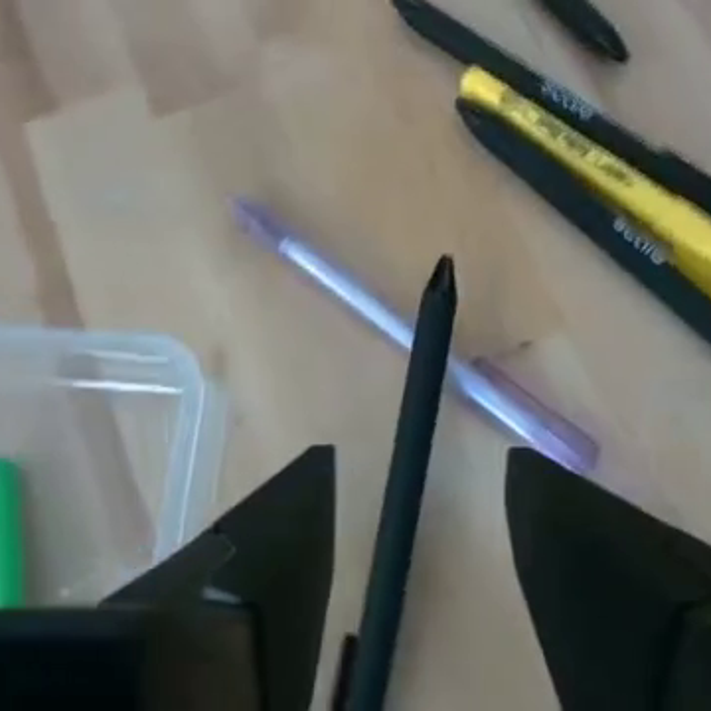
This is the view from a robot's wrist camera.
- Dragging a cursor across the photo from the right edge to the left edge, which would it pass first, the black pen near (405, 474) or the green pen near (2, 532)?
- the black pen
- If the goal is to get the yellow pen near (654, 208) farther from the photo's vertical midline, should I tap its right or left side?
- left
- If the gripper sweeps from the far right of the camera view to the far left, does it pass the yellow pen near (654, 208) before or after passing its current position?
- before
- To move the green pen near (2, 532) toward the frame edge it is already nearest, should the wrist yaw left or right?
- right
